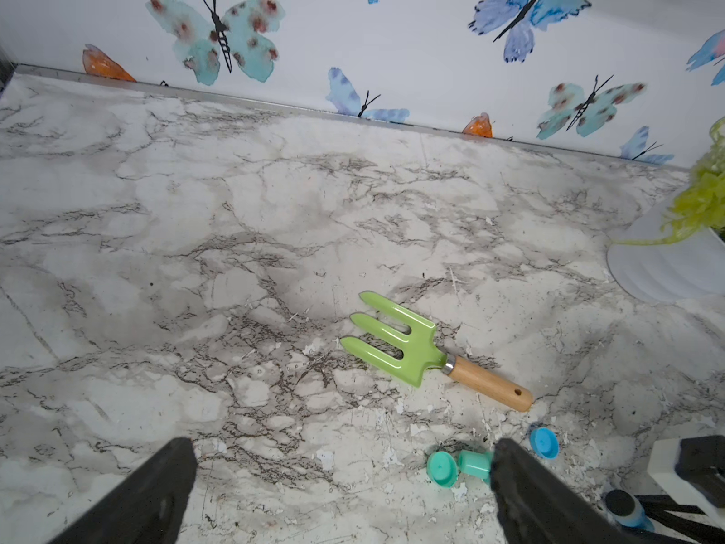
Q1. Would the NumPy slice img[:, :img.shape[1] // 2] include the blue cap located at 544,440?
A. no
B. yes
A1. A.

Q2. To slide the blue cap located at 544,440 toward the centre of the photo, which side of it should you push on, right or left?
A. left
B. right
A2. B.

